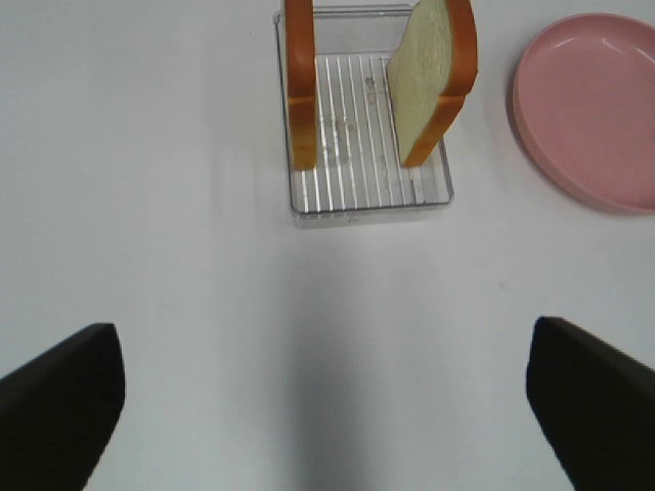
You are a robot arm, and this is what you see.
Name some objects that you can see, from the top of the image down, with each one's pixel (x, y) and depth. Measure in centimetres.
bread slice: [300, 41], 33.8 cm
bread slice: [431, 74], 38.2 cm
pink plate: [583, 103], 50.0 cm
metal wire rack: [358, 169], 45.9 cm

